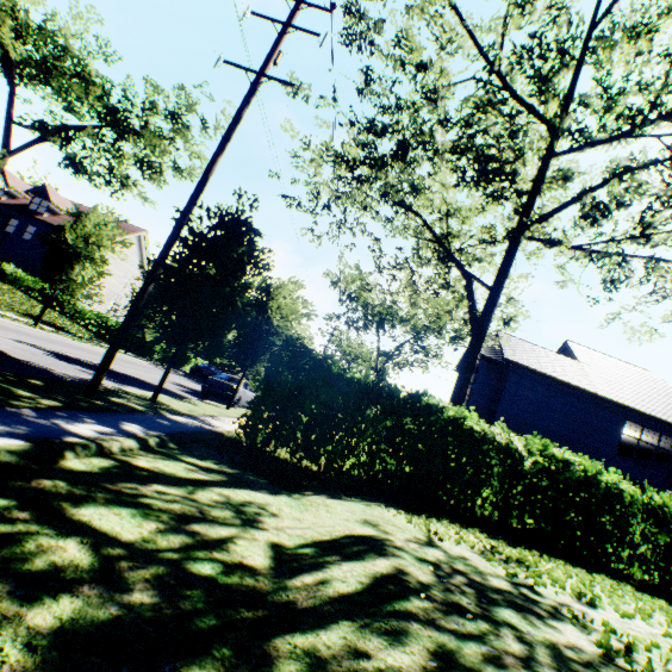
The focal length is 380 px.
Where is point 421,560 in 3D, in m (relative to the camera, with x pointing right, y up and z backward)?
(1.06, -2.78, -4.60)

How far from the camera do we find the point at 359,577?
3679 millimetres

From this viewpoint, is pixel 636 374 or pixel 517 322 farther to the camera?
pixel 636 374

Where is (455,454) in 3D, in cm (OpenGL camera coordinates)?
(313, -309, -971)

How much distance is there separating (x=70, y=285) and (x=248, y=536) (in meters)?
21.3

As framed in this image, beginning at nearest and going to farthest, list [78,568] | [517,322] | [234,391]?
[78,568] < [517,322] < [234,391]

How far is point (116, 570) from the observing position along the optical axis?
283cm

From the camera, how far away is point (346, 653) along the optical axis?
2430 mm

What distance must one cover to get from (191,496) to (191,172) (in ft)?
81.1

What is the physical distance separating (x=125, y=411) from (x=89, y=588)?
6.54 metres

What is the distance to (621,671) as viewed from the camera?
3.24m

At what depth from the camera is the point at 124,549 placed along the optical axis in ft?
10.4

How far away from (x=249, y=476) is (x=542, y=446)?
7.46 meters

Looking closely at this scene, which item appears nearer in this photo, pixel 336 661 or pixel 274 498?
pixel 336 661

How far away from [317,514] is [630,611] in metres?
4.93

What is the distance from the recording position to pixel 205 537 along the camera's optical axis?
3908 mm

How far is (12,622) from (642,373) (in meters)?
30.6

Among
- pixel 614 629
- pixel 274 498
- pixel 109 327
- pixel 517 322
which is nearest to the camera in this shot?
pixel 614 629

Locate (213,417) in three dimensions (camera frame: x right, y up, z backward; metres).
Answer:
(-4.22, -2.86, -13.33)

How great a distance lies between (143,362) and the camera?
28.0 metres

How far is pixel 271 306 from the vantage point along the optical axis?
18.8 meters

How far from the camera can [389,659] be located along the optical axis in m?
2.40

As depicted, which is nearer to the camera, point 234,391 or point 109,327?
point 234,391
